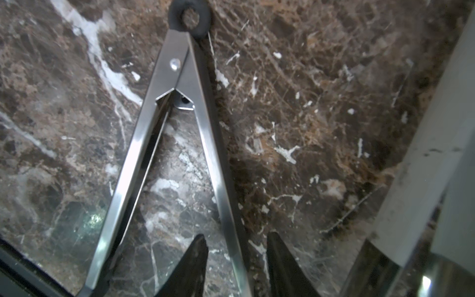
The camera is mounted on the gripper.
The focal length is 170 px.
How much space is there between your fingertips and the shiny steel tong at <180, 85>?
~85 millimeters.
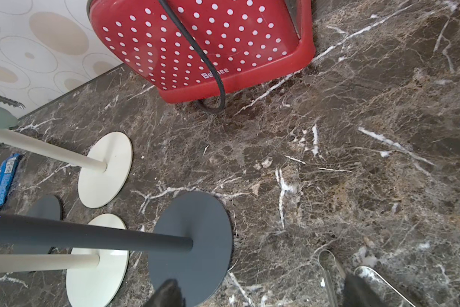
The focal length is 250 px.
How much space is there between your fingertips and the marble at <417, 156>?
~243 millimeters.
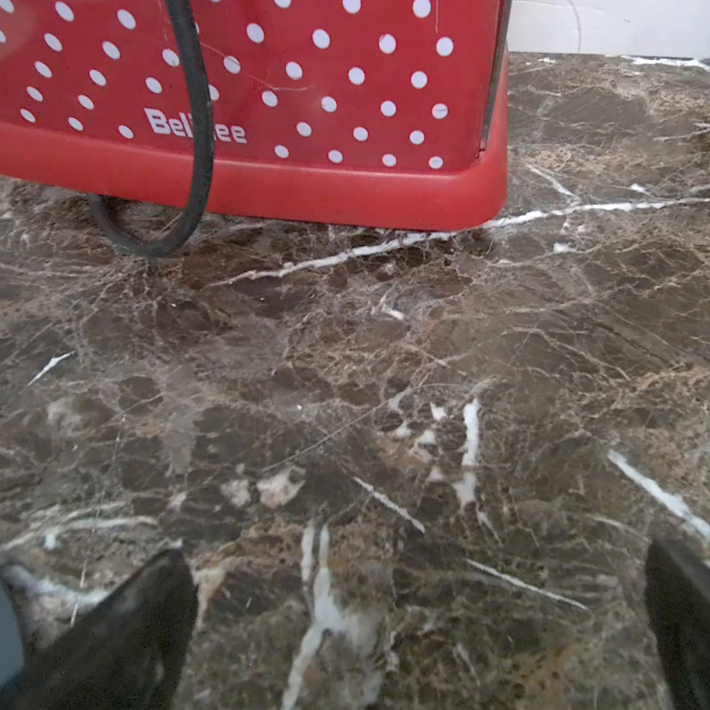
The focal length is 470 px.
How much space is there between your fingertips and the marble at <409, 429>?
~87 millimeters.
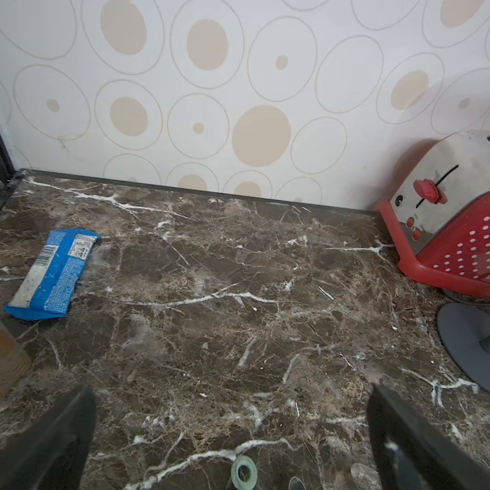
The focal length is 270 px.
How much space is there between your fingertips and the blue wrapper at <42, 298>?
~298 millimeters.
